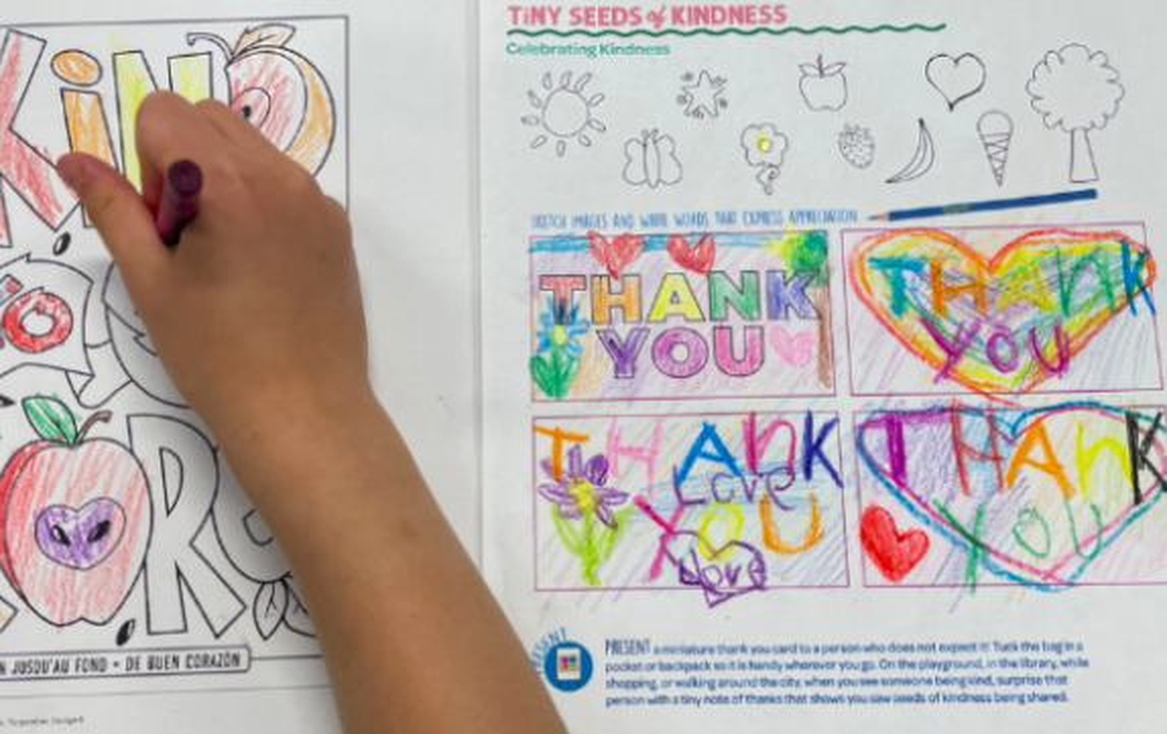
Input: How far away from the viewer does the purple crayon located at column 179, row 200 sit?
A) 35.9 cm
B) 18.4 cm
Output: A) 35.9 cm
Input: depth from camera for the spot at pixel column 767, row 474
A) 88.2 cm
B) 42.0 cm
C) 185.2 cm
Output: B) 42.0 cm
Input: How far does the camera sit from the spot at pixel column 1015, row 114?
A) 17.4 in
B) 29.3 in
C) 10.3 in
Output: A) 17.4 in
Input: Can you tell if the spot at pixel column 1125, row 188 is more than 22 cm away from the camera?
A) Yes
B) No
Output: A) Yes
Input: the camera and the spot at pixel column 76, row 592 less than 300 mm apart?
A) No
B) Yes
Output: A) No
